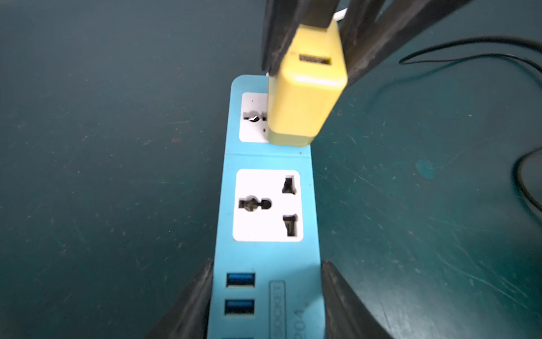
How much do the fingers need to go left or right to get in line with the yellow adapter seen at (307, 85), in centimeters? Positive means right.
+1.4
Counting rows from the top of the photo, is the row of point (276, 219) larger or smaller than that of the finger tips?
smaller
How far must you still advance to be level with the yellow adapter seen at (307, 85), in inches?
0.4
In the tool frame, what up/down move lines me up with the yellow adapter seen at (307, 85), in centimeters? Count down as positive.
-8.1
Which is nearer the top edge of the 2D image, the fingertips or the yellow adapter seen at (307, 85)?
the yellow adapter seen at (307, 85)
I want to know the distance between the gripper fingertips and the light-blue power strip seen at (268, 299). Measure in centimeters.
1.6
